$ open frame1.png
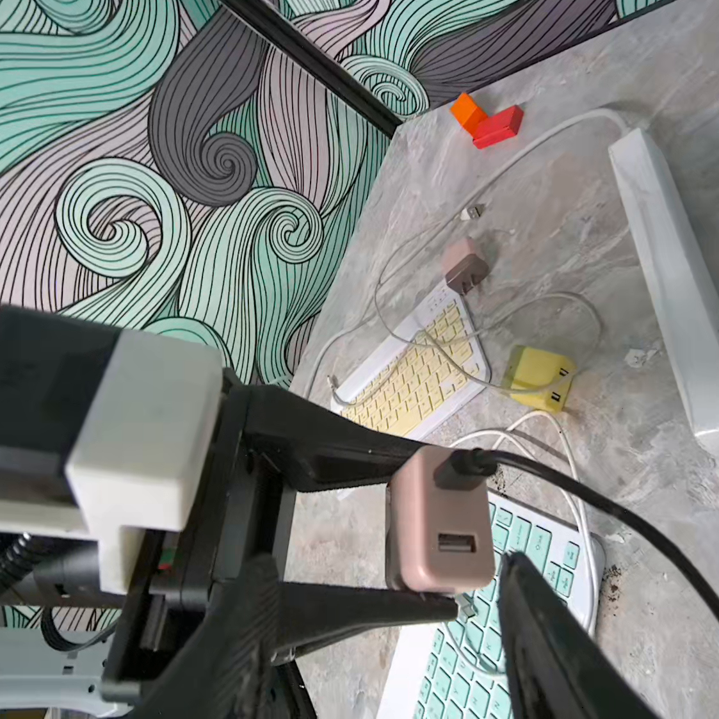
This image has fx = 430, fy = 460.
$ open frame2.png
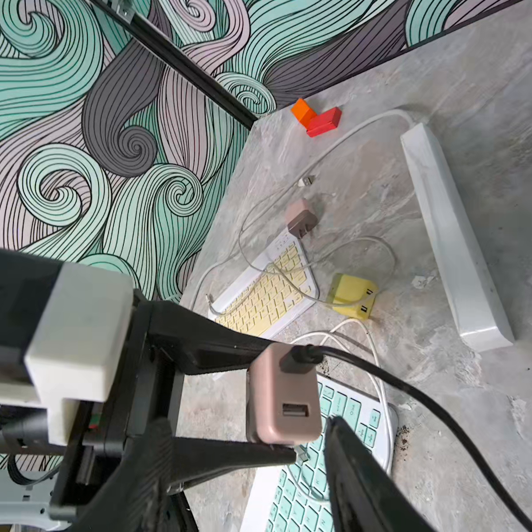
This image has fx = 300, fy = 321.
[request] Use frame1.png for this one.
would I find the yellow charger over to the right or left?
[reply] Right
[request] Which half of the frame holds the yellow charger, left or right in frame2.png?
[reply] Right
